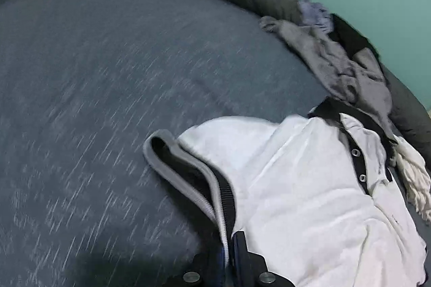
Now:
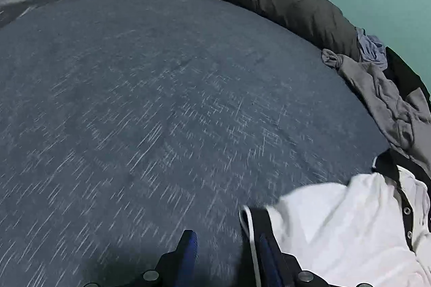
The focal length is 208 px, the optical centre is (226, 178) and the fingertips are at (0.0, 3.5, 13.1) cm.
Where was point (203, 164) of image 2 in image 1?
[105, 109]
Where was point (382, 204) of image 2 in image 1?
[325, 144]
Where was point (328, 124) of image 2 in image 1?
[254, 75]
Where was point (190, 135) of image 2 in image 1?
[98, 89]
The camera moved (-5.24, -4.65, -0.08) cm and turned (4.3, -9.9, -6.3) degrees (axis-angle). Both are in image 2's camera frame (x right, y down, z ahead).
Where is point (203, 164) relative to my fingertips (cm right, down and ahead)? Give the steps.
In image 1: (105, 109)
Lens distortion: too large to triangulate
Depth: about 17.7 cm
Right of the camera: about -2.1 cm
Down from the camera: about -1.3 cm
Offset = (right, down, depth) - fingertips = (-2.1, -1.3, 17.7) - (0.0, 3.5, 13.1) = (-2.1, -4.8, 4.6) cm
Between the fingers? no
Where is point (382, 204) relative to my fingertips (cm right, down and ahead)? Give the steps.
In image 1: (325, 144)
Lens distortion: too large to triangulate
Depth: about 23.1 cm
Right of the camera: about 22.0 cm
Down from the camera: about 3.6 cm
Offset = (right, down, depth) - fingertips = (22.0, 3.6, 23.1) - (0.0, 3.5, 13.1) = (22.0, 0.1, 10.0) cm
Between the fingers? no
